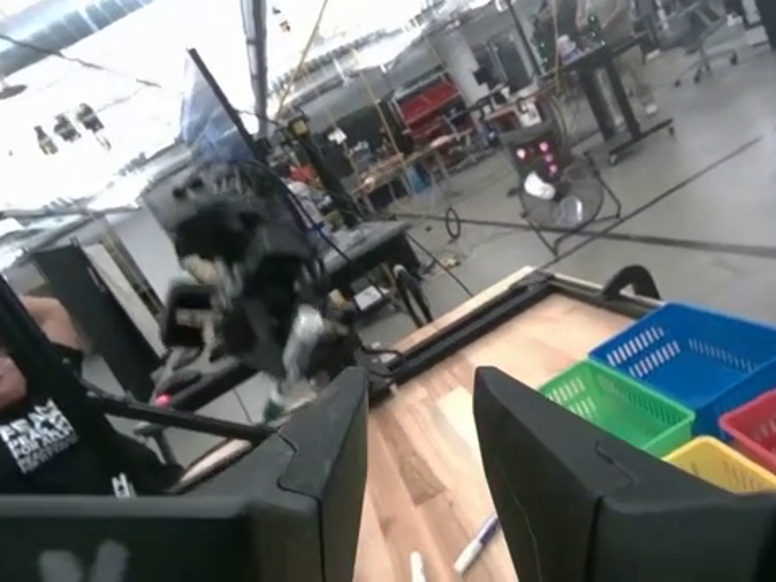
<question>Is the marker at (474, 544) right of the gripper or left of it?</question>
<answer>right</answer>
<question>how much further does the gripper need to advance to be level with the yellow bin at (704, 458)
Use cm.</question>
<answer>about 21.3 centimetres</answer>
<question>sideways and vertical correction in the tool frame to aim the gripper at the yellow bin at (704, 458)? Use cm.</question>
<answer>22.9 centimetres right, then 18.6 centimetres down</answer>
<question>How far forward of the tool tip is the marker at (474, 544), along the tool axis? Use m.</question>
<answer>about 0.260 metres</answer>
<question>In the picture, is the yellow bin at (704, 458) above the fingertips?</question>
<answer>no</answer>
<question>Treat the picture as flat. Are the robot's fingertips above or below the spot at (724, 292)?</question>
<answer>below</answer>
